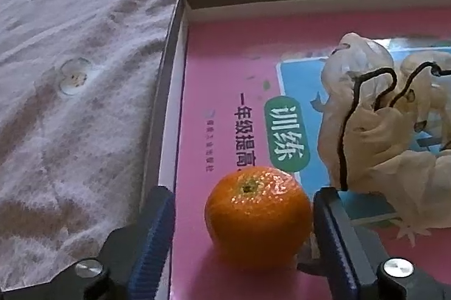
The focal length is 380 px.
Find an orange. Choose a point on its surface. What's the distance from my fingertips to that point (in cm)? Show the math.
Where the fingertips would meet: pixel (246, 197), depth ≈ 13.1 cm
Orange: pixel (258, 210), depth ≈ 12.9 cm
Ahead = object depth − fingertip depth = 12.9 − 13.1 = -0.2 cm
Right of the fingertips ≈ 0.4 cm
Down from the fingertips ≈ 0.5 cm
Total distance = √(ahead² + right² + down²) = √((-0.2)² + 0.4² + 0.5²) = 0.7 cm
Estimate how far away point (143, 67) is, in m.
0.238
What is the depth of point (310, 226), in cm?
13.8
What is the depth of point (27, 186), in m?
0.174
